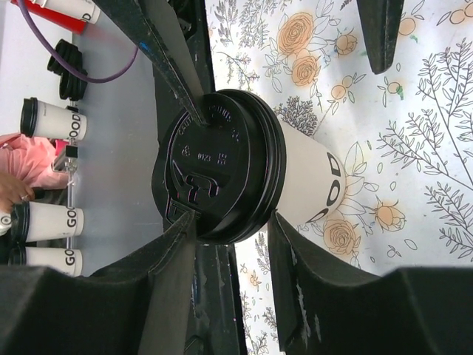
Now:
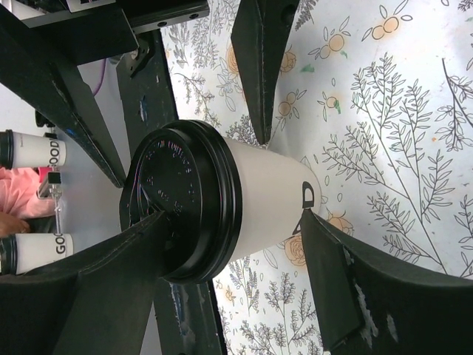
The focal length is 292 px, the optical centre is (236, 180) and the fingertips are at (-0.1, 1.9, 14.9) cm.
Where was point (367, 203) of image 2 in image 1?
[425, 194]
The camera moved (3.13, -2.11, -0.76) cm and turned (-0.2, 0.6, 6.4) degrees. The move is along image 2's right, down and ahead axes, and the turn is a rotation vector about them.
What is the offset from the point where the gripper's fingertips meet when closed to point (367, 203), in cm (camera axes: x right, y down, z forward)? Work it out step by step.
Match in image 1: (425, 194)
Lens distortion: small
With the camera's turn undone = (425, 194) rotated by (0.2, -0.6, -6.4) degrees = (421, 172)
Disparity in x = 421 - 367 = 54 px
Pixels from centre = 421 - 236 = 185 px
Depth = (focal length × move right - pixels from centre × move ahead) / disparity = (292 × 3.13 - 185 × (-0.76)) / 54 = (913.96 - (-140.6)) / 54 = 1054.56 / 54 = 19.5 cm
Right of the camera = (x - centre x) × depth / focal length = (367 - 236) × 19.5 / 292 = 8.7 cm
Down from the camera = (y - centre y) × depth / focal length = (203 - 180) × 19.5 / 292 = 1.5 cm
Offset = (right, down, depth) - fingertips = (8.7, 1.5, 19.5) - (-0.1, 1.9, 14.9) = (8.8, -0.4, 4.6) cm
Between the fingers? no
